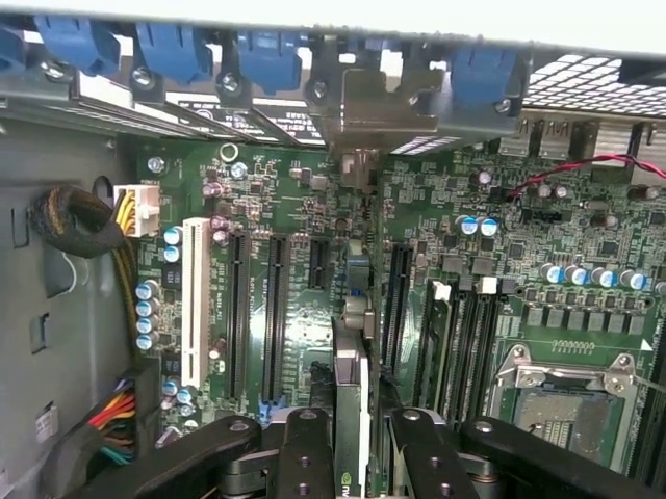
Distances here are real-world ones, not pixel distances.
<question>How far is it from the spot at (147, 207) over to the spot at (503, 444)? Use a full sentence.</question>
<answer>The estimated distance from the spot at (503, 444) to the spot at (147, 207) is 7in.</answer>
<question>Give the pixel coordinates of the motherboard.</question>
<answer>(489, 208)</answer>
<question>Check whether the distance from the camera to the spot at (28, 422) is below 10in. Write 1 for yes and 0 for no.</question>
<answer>1</answer>
